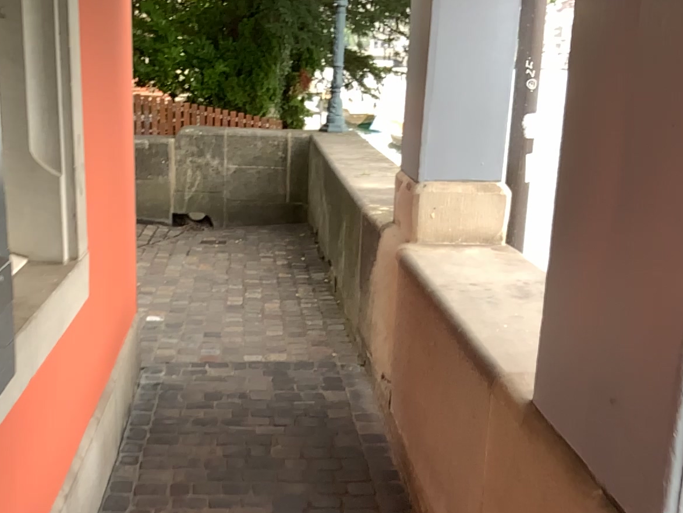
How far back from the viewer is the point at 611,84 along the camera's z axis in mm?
1537

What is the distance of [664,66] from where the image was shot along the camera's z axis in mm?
1353

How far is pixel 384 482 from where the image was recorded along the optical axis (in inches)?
120

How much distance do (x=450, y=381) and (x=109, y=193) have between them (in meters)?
1.22

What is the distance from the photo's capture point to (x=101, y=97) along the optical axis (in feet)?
9.06

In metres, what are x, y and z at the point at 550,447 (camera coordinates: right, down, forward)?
(0.37, 0.34, 1.67)

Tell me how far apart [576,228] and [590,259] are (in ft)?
0.25

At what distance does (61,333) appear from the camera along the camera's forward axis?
2.25 metres

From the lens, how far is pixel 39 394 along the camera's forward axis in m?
2.04

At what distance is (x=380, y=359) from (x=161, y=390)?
35.4 inches

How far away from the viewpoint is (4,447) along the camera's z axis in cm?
176

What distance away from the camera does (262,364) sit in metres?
4.15

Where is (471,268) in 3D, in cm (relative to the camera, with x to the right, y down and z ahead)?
(41, 4, 304)

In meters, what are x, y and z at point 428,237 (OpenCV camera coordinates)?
(0.31, -0.07, 3.45)

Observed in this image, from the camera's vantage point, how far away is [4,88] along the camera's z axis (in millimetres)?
2351

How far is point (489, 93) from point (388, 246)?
0.73 meters
